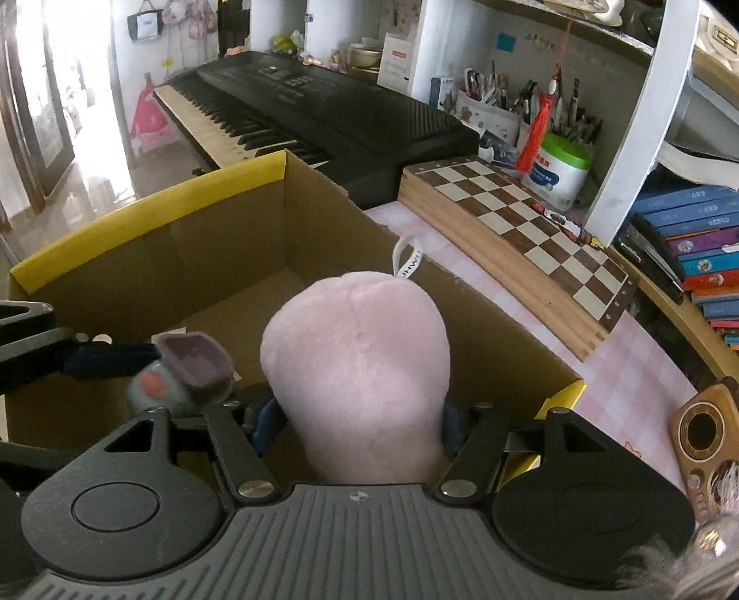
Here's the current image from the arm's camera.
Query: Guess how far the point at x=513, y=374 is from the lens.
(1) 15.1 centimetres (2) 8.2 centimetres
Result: (1) 15.1 centimetres
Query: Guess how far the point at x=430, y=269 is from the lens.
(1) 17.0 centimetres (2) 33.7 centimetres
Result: (1) 17.0 centimetres
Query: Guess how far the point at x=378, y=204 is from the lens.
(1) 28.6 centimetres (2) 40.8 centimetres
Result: (2) 40.8 centimetres
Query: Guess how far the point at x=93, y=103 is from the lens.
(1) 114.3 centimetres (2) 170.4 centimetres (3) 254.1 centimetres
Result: (2) 170.4 centimetres
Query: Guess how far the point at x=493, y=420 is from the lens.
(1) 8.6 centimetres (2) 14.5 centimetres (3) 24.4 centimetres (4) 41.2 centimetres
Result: (1) 8.6 centimetres
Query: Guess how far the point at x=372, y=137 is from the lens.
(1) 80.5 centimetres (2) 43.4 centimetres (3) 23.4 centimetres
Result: (2) 43.4 centimetres
